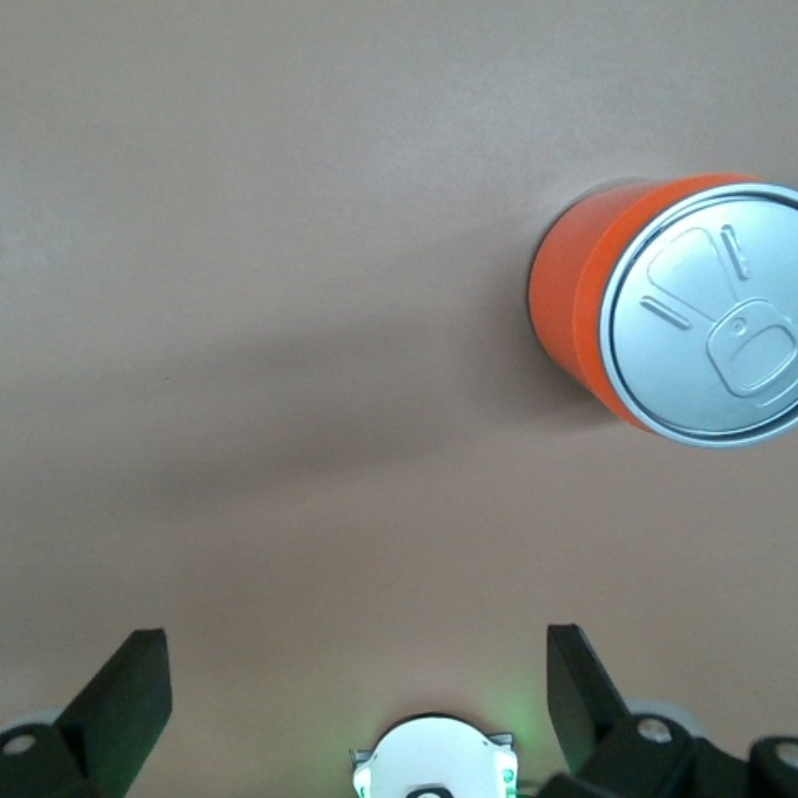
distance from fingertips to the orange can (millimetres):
321
